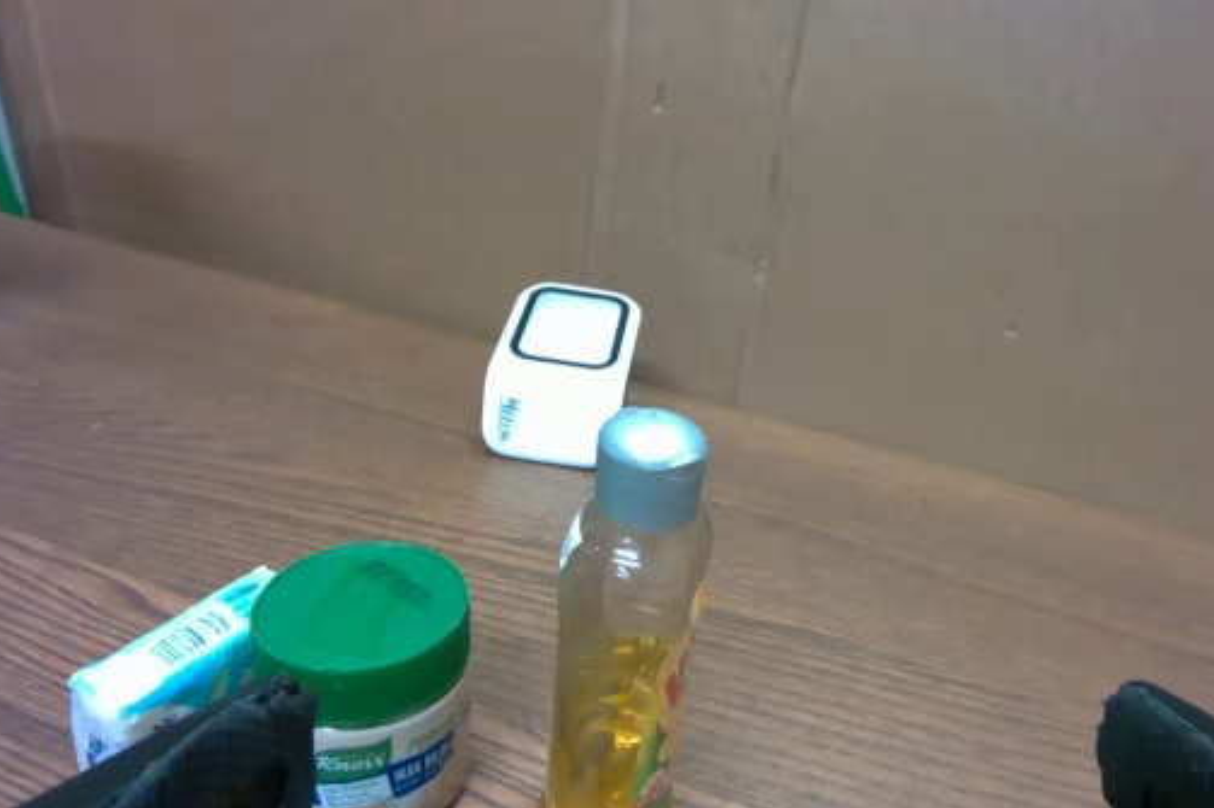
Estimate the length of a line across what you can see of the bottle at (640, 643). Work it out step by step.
Actual span ≈ 3.9 cm
Edges: (560, 631), (689, 651)
Apparent span = √((689 − 560)² + (651 − 631)²) = 131 px
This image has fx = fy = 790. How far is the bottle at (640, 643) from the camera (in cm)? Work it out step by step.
Depth = focal length × actual span / apparent span = 790 × 3.9 / 131 = 23.5 cm
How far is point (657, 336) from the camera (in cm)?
66.3
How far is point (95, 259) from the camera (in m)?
0.738
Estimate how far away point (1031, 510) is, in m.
0.574
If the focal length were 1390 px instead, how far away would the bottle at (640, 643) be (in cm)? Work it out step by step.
Depth = focal length × actual span / apparent span = 1390 × 3.9 / 131 = 41.4 cm
